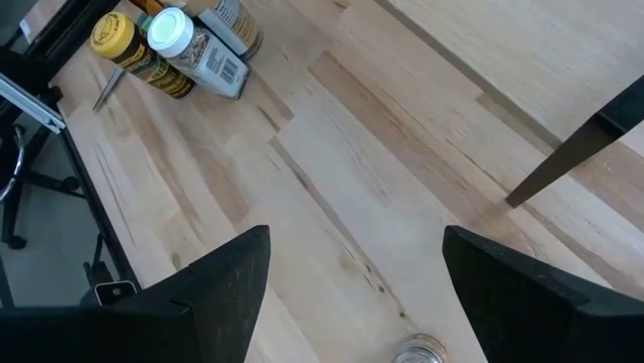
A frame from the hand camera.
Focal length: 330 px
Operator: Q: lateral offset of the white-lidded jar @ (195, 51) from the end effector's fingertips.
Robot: It's 0.141m to the left.
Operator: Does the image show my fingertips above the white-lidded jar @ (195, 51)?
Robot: No.
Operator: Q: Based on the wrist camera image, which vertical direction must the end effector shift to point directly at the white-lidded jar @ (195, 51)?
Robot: It has to go up to point at the white-lidded jar @ (195, 51).
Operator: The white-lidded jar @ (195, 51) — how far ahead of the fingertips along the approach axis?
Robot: I'd say 0.247m.
